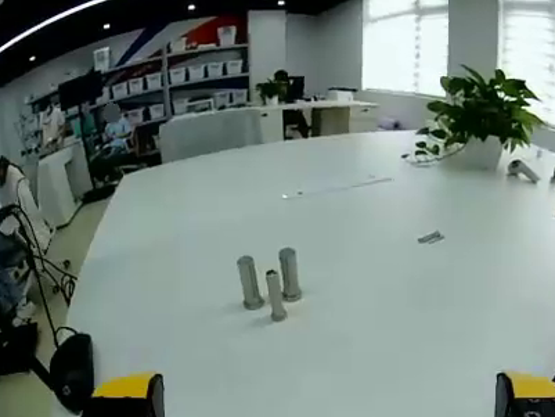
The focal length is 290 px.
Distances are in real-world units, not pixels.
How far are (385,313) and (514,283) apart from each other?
0.219 metres

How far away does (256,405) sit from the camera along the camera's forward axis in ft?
0.727

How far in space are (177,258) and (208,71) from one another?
500.4 centimetres

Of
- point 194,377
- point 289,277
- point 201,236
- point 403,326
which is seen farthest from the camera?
point 201,236

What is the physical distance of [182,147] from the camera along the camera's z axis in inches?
45.47

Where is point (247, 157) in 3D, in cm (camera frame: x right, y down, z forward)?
(-10.9, -18.1, 102.7)

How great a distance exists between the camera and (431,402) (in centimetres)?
19.4

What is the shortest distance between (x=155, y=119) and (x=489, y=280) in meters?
5.237

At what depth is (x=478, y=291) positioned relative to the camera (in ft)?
1.032

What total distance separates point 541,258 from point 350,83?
467.9 centimetres

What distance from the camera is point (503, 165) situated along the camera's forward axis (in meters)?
0.879

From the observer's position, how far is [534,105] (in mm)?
1670

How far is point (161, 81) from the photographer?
4481 millimetres

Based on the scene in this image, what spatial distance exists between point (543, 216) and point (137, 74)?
18.172ft

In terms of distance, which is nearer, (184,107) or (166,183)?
(166,183)

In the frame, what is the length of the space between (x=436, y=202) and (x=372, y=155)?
40.7cm

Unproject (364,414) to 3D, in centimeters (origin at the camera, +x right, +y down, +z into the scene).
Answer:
(7.0, 17.6, 19.8)

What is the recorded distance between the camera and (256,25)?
4.752 metres

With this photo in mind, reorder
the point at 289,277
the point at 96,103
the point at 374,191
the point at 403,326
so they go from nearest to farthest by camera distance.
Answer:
the point at 403,326
the point at 289,277
the point at 374,191
the point at 96,103

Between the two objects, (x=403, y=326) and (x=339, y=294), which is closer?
(x=403, y=326)

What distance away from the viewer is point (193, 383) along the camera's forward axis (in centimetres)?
24.8

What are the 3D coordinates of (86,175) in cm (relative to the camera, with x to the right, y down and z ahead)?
(-251.7, -51.9, 324.8)

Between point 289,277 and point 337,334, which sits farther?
point 289,277
